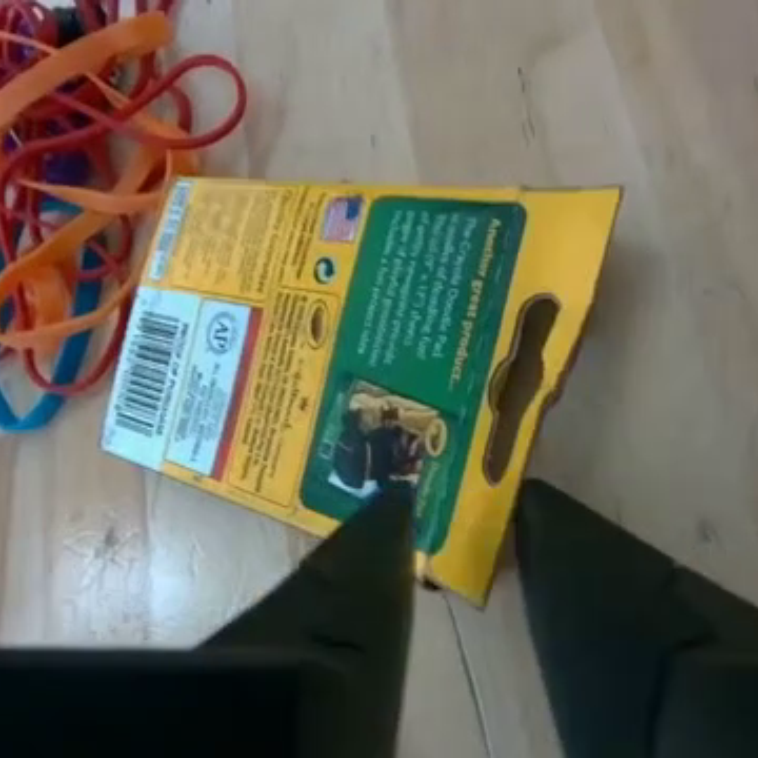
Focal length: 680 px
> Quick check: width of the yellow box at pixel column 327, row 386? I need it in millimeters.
67
